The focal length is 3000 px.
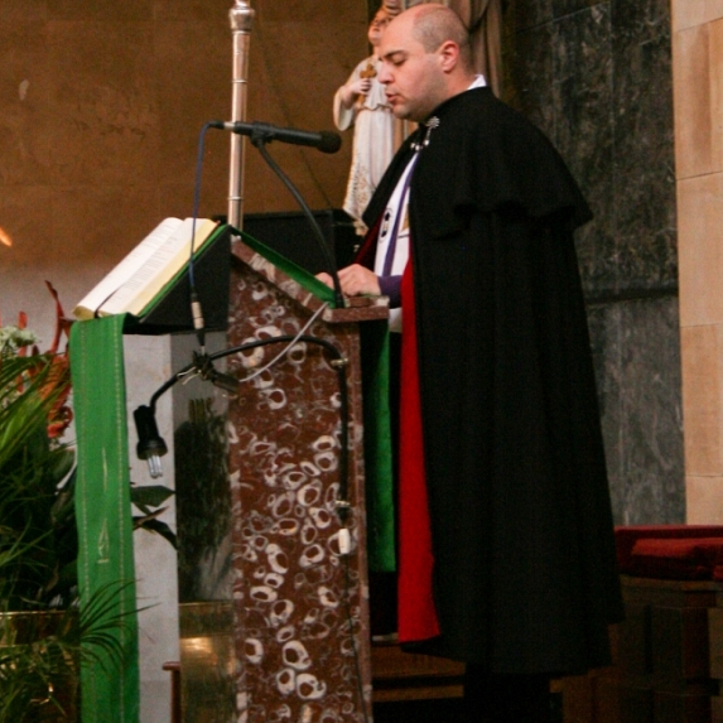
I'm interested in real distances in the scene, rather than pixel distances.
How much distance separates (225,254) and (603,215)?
6.57 meters

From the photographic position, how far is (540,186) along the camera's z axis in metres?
6.87

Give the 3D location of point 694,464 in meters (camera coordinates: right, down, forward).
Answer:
(1.07, 0.33, 9.67)

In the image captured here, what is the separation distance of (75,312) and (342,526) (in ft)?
2.39

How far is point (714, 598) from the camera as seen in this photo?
781cm

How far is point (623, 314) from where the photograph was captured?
11909 millimetres

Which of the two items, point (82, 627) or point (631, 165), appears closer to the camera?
point (82, 627)

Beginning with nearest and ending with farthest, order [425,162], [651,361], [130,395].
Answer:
[425,162] → [651,361] → [130,395]

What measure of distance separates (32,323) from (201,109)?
4.91 feet

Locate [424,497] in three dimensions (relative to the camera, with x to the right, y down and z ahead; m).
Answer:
(0.13, 0.29, 6.31)

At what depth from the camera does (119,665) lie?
20.5 ft

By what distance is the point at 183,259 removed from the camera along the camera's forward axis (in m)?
5.79

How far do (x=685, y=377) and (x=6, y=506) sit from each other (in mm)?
3075

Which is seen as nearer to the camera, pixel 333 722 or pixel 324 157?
pixel 333 722

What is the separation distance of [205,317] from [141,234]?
10.3 meters

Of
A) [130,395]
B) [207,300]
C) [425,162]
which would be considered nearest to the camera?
[207,300]

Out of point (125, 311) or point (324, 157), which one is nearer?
point (125, 311)

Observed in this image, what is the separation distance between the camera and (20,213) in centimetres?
1581

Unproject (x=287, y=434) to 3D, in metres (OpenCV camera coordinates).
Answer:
(-0.15, 0.14, 5.85)

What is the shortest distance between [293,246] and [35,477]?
448 centimetres

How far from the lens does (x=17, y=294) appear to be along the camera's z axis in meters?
15.7

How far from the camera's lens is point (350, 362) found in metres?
5.95

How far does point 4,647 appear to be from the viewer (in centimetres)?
647
